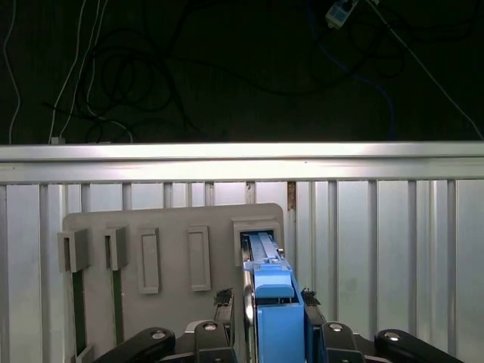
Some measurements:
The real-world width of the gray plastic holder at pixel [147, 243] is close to 1.9 cm.
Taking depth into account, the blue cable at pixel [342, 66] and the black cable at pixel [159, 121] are 71.7 cm apart.
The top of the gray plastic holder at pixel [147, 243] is 1.8 cm above the table.
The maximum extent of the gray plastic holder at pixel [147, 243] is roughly 6.0 cm.
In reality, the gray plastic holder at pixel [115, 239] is 1.7 cm wide.
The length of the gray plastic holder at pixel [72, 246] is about 3.5 cm.
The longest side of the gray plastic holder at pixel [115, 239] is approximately 3.6 cm.
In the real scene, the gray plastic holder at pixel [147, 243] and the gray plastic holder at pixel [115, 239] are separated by 2.8 cm, point to point.
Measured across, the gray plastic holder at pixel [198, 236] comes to 1.8 cm.
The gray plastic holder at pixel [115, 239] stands 3.0 cm high.
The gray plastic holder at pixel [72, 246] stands 3.0 cm high.
